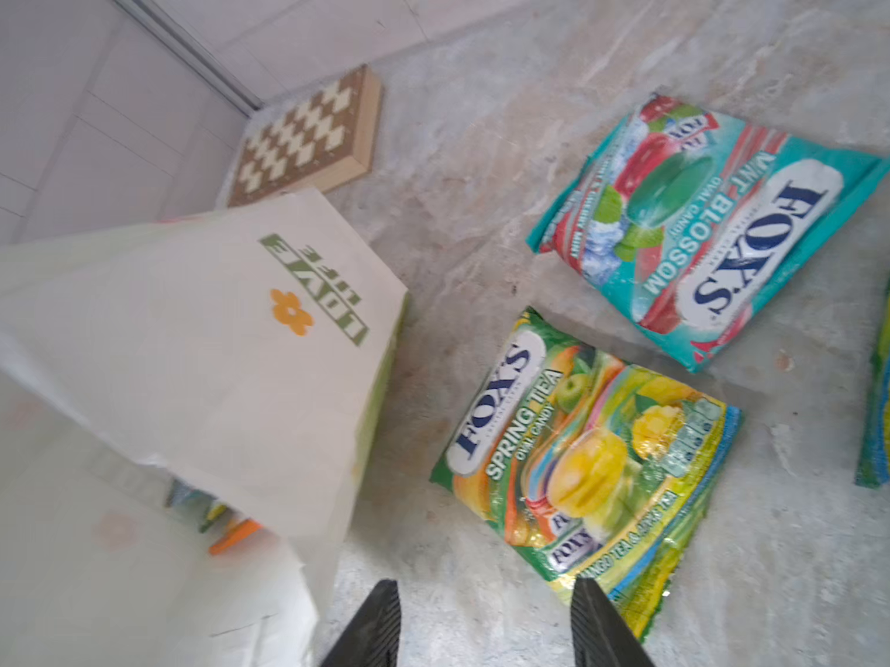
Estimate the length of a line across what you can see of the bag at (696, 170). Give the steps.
Actual size: about 13.7 cm
Edges: (631, 114), (804, 263)
Size in pixels = sqrt((804 - 631)^2 + (263 - 114)^2) = 228 px
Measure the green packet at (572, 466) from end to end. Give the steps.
Actual size: about 14.3 cm
Edges: (465, 414), (695, 526)
Size in pixels = sqrt((695 - 465)^2 + (526 - 414)^2) = 256 px
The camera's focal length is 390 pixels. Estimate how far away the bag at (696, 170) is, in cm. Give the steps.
Depth = focal length * actual size / size in pixels = 390 * 13.7 / 228 = 23.4 cm
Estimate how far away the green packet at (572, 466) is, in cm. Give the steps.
Depth = focal length * actual size / size in pixels = 390 * 14.3 / 256 = 21.8 cm
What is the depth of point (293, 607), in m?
0.231
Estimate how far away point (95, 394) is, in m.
0.114
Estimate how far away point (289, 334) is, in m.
0.194
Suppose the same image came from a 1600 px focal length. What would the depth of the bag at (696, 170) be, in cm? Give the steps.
Depth = focal length * actual size / size in pixels = 1600 * 13.7 / 228 = 96.1 cm
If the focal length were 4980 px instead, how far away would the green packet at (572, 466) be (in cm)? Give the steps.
Depth = focal length * actual size / size in pixels = 4980 * 14.3 / 256 = 278.2 cm
